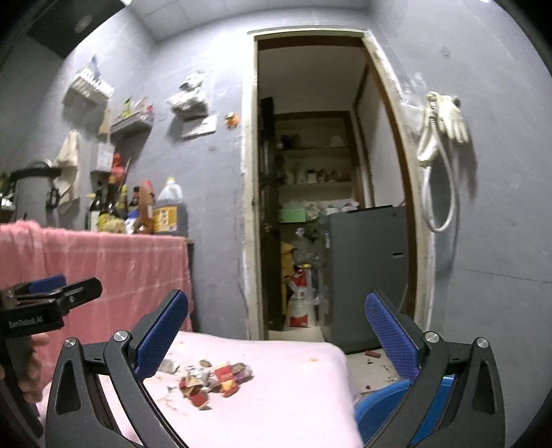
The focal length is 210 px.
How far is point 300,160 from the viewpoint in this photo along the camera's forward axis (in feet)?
6.888

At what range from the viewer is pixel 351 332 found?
106.7 cm

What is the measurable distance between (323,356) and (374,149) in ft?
5.715

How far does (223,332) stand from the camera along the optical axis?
0.777 meters

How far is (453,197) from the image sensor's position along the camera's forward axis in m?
0.576

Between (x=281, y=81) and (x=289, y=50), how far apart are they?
403 millimetres

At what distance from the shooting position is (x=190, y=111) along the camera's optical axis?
79.7 centimetres

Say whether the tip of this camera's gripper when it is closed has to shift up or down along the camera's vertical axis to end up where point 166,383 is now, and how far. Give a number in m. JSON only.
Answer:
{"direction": "down", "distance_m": 0.192}

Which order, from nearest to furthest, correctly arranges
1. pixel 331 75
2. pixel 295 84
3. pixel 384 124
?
pixel 384 124 → pixel 331 75 → pixel 295 84

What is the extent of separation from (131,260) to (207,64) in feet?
3.566

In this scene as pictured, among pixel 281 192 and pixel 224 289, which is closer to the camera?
pixel 224 289

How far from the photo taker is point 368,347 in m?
1.050

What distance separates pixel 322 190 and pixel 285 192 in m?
0.374

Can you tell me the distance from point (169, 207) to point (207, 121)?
42.5cm

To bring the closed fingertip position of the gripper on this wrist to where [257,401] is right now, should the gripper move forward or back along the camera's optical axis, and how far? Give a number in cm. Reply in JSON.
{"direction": "forward", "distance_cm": 8.2}

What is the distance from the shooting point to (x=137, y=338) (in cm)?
6.4

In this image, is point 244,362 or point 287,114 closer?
point 244,362

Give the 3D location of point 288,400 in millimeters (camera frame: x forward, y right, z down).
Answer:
(211, 19, 224)

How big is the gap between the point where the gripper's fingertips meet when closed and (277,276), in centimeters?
150.4

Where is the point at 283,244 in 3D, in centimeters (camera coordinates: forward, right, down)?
(172.5, 7.5, 12.3)

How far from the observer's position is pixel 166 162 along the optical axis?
0.858 m

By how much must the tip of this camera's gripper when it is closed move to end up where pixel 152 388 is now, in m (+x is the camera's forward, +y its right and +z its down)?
(0.070, -0.174, 0.190)

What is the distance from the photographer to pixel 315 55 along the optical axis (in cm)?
119.6

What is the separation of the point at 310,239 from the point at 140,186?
4.218 feet

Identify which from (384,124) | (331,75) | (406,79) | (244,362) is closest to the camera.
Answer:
(244,362)

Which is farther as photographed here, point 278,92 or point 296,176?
point 296,176

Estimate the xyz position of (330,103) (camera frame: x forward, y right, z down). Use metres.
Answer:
(1.901, 0.600, -1.336)
